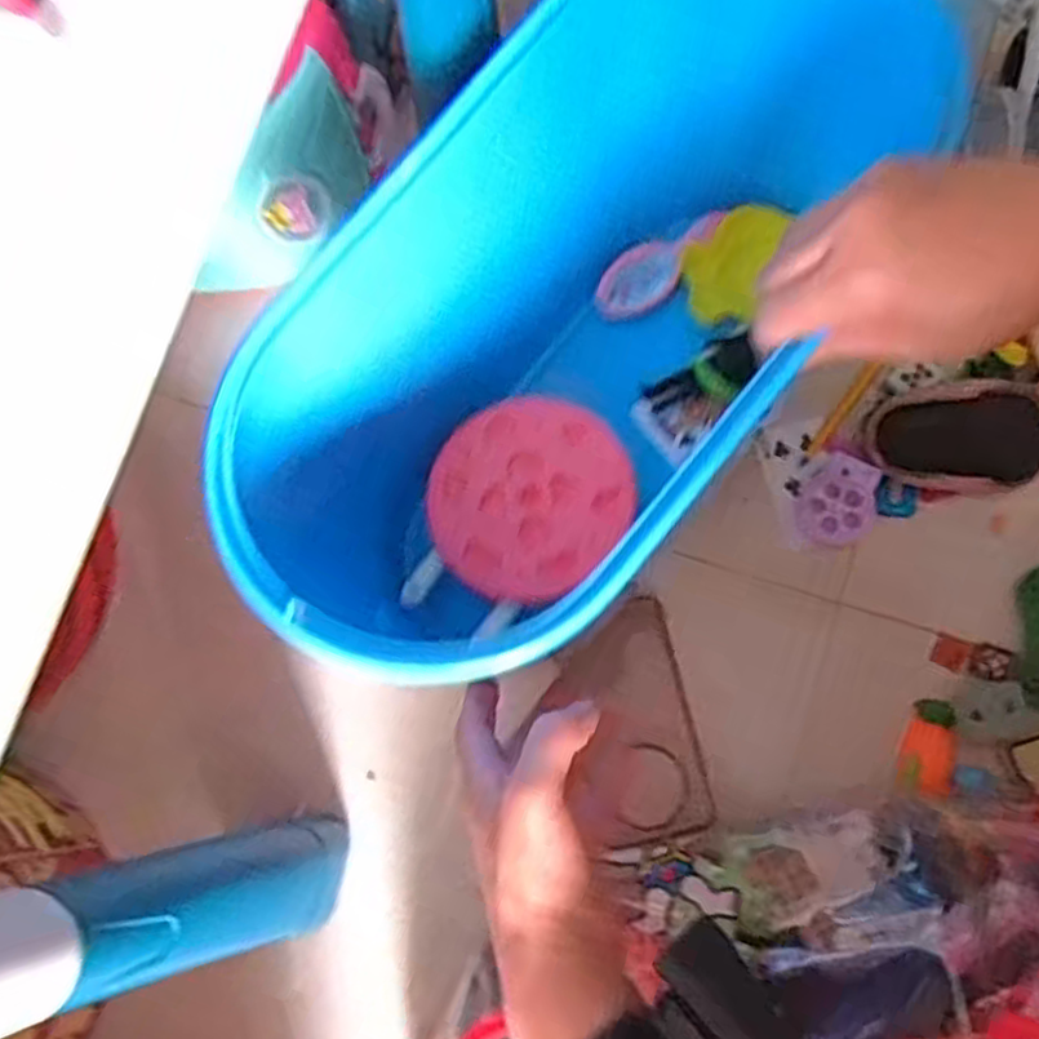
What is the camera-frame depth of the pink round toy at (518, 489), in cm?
53.4
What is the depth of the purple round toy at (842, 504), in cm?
65.3
